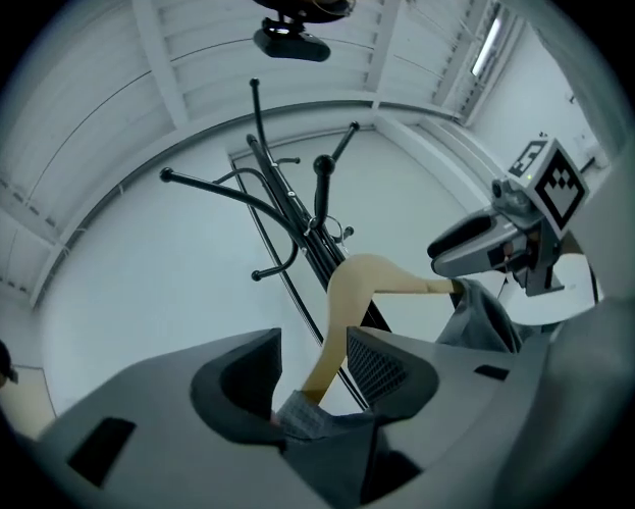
Camera-to-spot at <403, 216> range?
About 92.6 cm
How much depth separates the spot at <375, 165> from the spot at <378, 122>?
About 22.6 cm
From this vantage point, how far off is the spot at <219, 210>?
About 71.5 cm
please estimate depth for the spot at <362, 286>
About 16.1 cm
Which is nearer in depth, the spot at <459, 269> or the spot at <301, 227>?
The spot at <459, 269>
